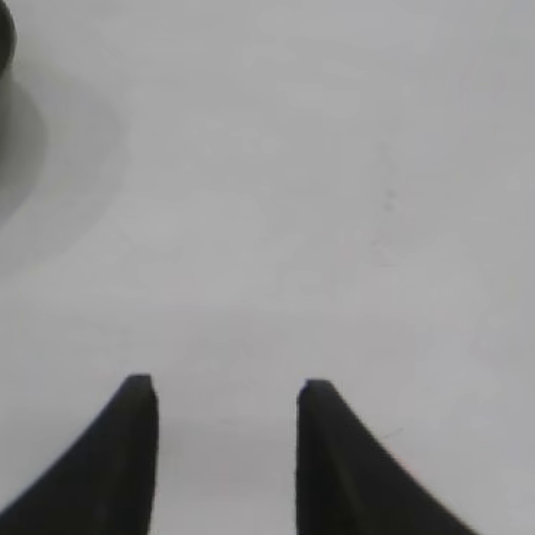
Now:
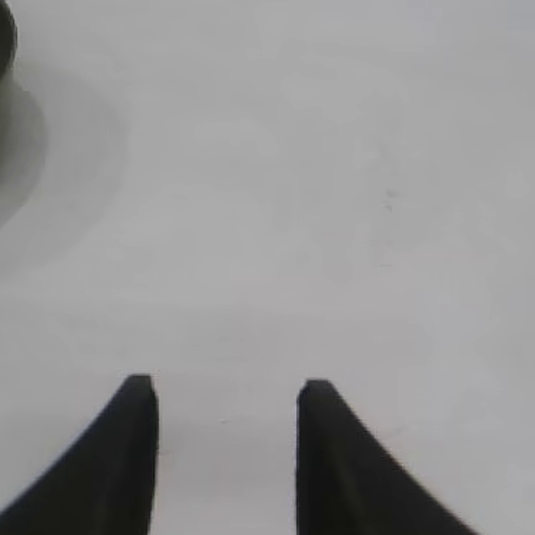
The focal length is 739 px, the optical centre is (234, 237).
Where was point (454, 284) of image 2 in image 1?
[454, 283]
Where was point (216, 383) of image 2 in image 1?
[215, 383]
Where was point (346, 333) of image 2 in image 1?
[345, 333]
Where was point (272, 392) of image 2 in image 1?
[271, 392]
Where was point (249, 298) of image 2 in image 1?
[248, 298]
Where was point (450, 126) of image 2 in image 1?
[449, 126]
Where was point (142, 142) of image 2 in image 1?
[141, 142]
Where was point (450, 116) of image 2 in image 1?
[449, 116]
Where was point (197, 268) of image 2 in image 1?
[196, 268]
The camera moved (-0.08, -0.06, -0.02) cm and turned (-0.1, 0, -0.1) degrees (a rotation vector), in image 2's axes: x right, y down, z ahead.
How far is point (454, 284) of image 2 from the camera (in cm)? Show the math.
In image 1: (454, 283)
Lens distortion: small
Corrected for the turn = (454, 283) rotated by (0.1, 0, 0.1) degrees = (454, 282)
Shift in y = 282 - 284 = -2 px, too small to triangulate
Depth by eye ≈ 40.8 cm
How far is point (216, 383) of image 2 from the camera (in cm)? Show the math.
In image 1: (215, 383)
Lens distortion: small
Corrected for the turn = (215, 383) rotated by (0.1, 0, 0.1) degrees = (215, 382)
Shift in x = 215 - 216 = -1 px, too small to triangulate
Depth by eye ≈ 36.8 cm
